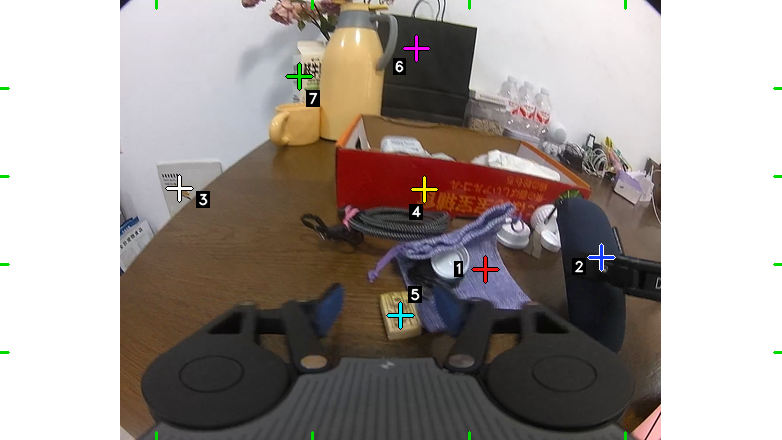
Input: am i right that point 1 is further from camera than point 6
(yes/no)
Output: No
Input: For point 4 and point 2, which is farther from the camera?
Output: Point 4
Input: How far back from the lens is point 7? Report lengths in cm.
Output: 49.5 centimetres
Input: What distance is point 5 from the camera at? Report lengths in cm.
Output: 15.7 centimetres
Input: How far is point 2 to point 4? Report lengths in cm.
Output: 18.1 centimetres
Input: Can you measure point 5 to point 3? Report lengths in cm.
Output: 118.1 centimetres
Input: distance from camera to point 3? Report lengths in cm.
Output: 83.0 centimetres
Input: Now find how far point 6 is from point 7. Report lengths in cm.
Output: 29.7 centimetres
